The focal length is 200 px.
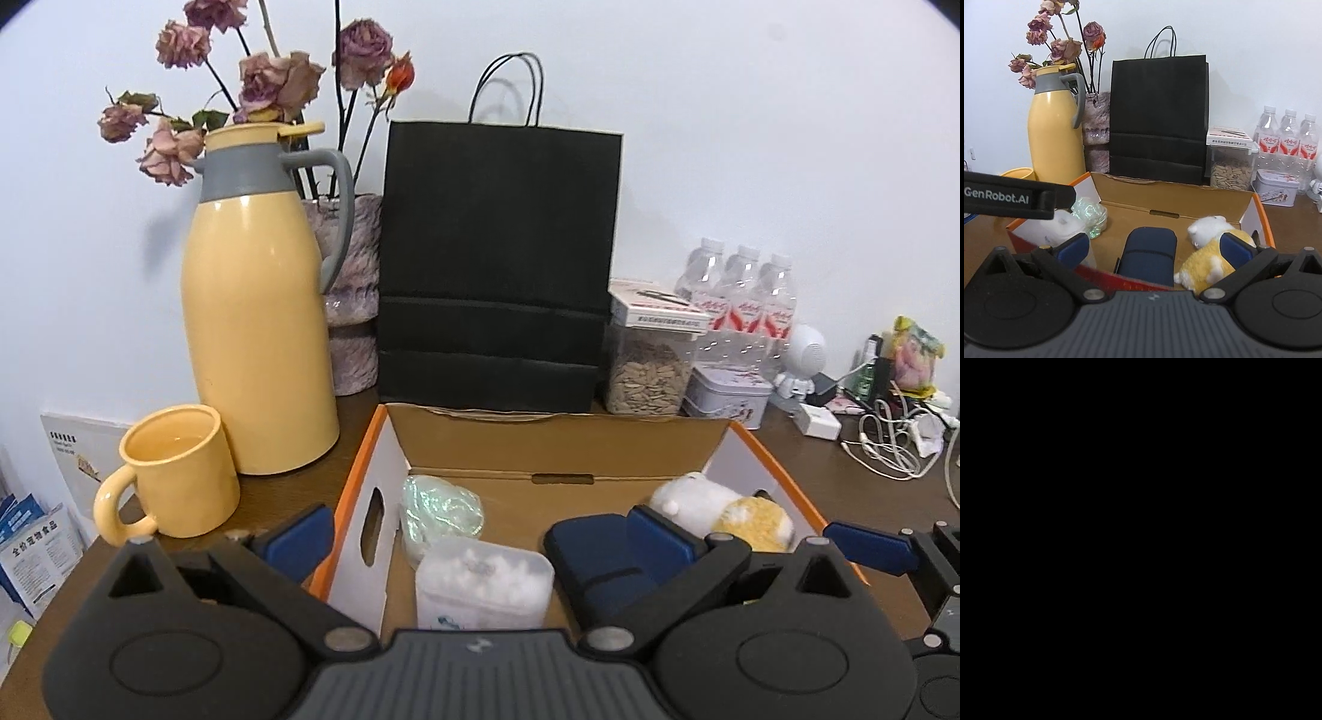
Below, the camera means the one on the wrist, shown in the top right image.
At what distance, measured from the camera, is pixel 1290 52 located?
37.1cm

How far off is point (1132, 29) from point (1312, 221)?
0.715 metres

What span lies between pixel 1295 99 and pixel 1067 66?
1.918 ft

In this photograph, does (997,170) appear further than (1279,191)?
Yes

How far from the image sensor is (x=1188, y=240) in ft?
1.058

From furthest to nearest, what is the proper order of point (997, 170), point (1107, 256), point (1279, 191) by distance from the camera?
1. point (997, 170)
2. point (1279, 191)
3. point (1107, 256)

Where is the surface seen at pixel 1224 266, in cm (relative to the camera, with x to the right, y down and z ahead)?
(8.9, 9.6, 19.8)

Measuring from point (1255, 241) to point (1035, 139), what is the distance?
0.479 m

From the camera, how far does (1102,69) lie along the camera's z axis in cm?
59.3

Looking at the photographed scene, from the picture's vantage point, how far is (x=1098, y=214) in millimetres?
319

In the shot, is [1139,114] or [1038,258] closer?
[1038,258]

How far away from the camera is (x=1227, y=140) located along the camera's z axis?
38.7cm

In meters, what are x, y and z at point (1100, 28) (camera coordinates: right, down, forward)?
(-0.104, -0.351, 0.380)

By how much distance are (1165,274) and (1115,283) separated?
0.073 meters

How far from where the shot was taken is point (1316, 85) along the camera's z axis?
0.371m

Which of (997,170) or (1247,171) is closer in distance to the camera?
(1247,171)

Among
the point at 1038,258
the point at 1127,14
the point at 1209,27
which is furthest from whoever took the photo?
the point at 1127,14

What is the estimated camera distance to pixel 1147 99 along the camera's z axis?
1.565ft

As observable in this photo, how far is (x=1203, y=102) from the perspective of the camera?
41.8cm

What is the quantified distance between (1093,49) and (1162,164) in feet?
1.052

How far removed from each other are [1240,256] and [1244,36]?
0.577m

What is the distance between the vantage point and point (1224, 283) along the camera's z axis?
0.060 metres

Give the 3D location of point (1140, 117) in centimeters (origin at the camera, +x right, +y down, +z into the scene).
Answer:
(-0.7, -15.3, 49.9)
